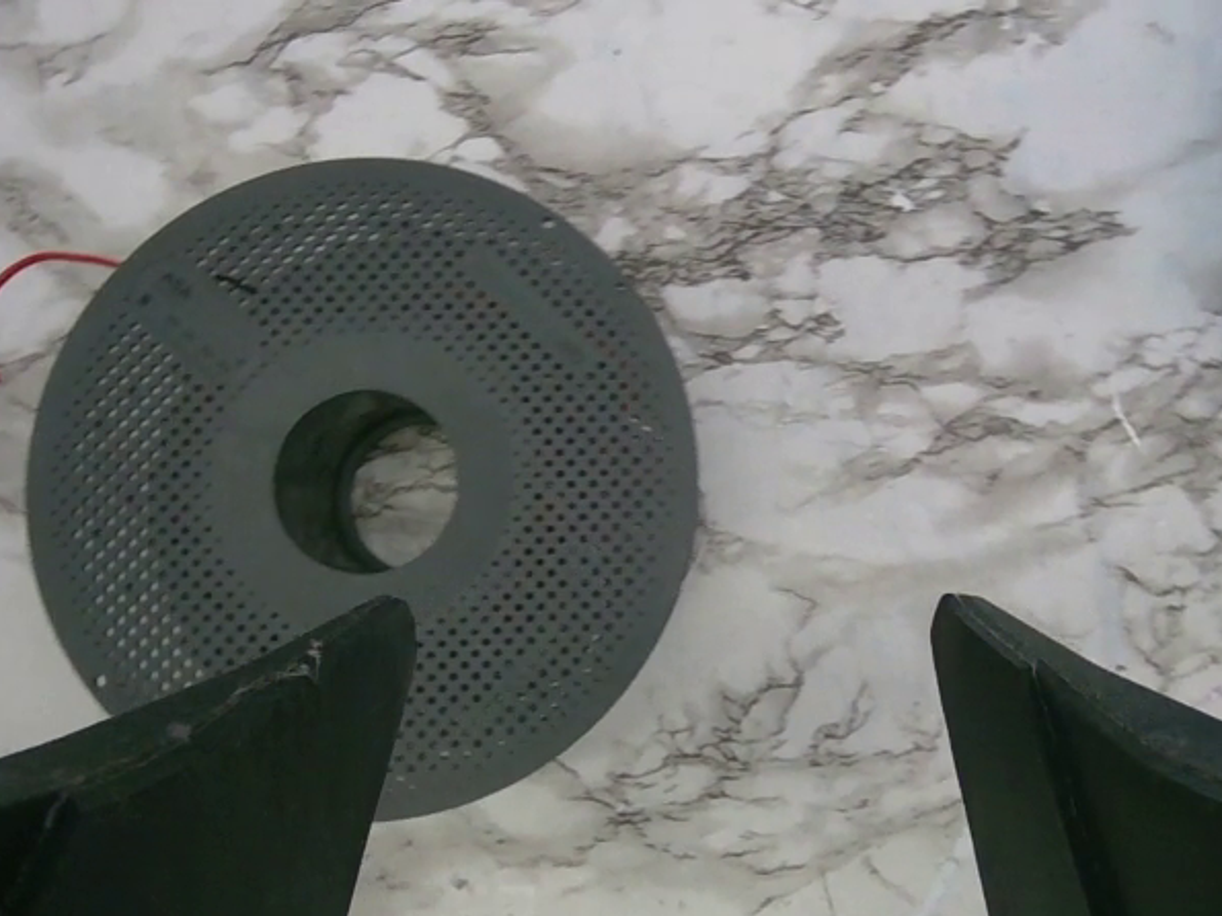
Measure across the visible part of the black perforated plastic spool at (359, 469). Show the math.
Actual size ≈ 19.6 cm
Endpoints: (62, 352), (674, 593)
Size in the image = sqrt((674 - 62)^2 + (593 - 352)^2) = 658 px
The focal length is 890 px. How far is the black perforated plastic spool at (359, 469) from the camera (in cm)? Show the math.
Depth = focal length * actual size / size in the image = 890 * 19.6 / 658 = 26.5 cm
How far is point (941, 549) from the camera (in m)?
0.334
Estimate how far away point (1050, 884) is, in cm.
10.1
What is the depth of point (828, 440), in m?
0.336
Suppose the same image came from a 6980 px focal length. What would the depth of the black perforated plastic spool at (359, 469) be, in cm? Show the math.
Depth = focal length * actual size / size in the image = 6980 * 19.6 / 658 = 207.9 cm
